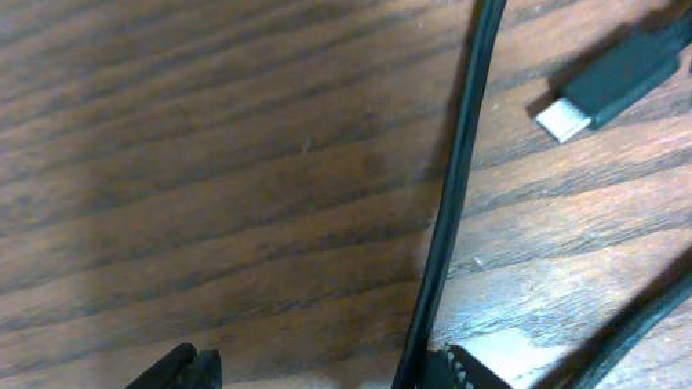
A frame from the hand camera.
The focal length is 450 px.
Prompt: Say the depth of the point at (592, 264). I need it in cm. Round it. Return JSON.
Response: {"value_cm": 10}

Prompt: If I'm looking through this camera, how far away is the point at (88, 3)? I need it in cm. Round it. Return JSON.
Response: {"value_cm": 9}

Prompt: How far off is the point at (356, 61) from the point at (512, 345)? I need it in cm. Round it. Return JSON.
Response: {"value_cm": 7}

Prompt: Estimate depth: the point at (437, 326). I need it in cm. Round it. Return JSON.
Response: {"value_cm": 10}

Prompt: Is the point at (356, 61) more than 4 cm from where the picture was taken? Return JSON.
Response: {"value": true}

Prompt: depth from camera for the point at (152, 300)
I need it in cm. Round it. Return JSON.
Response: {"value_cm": 10}

